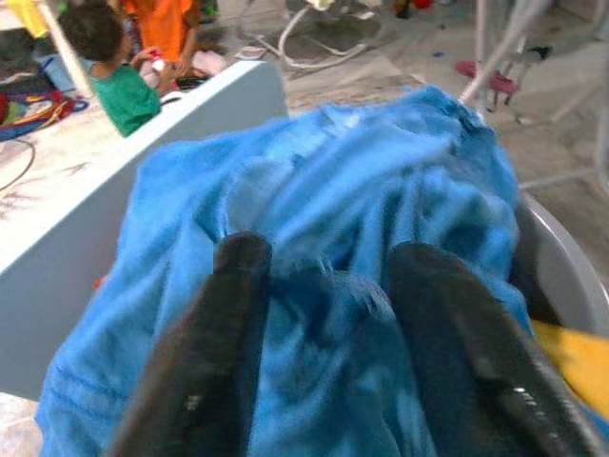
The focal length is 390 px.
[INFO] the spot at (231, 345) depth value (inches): 2.4
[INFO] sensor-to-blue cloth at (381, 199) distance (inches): 6.0
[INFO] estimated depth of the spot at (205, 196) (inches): 5.7
